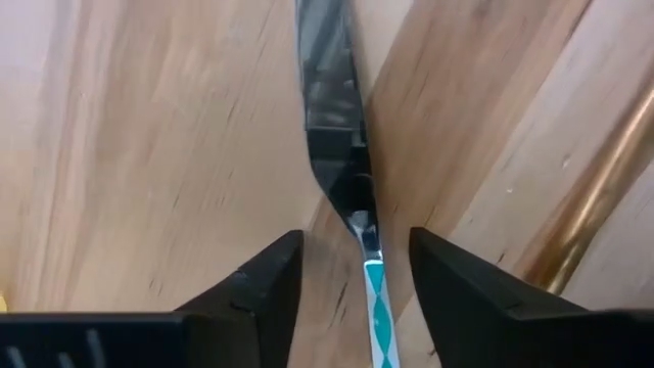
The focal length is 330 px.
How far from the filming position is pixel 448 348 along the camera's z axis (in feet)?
0.263

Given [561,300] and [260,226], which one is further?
[260,226]

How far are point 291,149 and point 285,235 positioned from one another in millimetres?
26

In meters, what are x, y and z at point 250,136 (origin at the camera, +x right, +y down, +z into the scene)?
(-0.020, -0.013, 0.085)

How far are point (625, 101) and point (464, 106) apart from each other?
0.041 meters

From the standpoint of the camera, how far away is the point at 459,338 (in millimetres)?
74

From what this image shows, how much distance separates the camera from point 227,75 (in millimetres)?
80

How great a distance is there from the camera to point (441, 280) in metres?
0.081

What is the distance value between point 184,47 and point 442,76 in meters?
0.063

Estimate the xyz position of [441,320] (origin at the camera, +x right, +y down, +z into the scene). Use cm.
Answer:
(2.8, 3.3, 8.2)

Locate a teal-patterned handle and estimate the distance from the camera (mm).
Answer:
(376, 307), 101 mm

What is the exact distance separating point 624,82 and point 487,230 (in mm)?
49

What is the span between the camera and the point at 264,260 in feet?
0.262

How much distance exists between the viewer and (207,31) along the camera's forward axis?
0.077 meters

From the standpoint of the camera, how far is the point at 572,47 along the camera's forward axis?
0.256 ft

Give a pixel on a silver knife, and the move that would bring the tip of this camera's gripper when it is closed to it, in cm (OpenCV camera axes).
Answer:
[332,112], offset (-0.9, -3.7, -2.9)

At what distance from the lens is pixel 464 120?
0.275 ft
